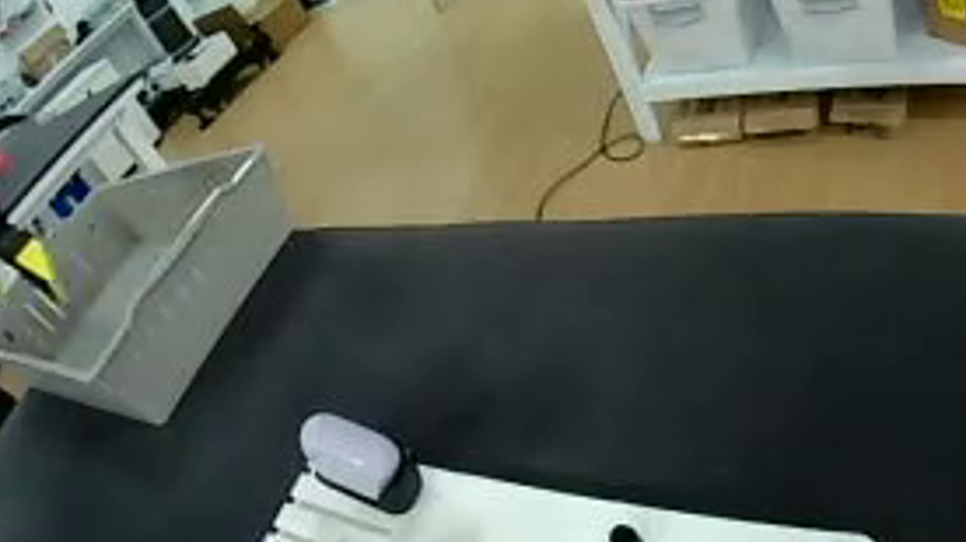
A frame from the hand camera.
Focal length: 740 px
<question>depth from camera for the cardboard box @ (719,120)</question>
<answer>174.8 centimetres</answer>
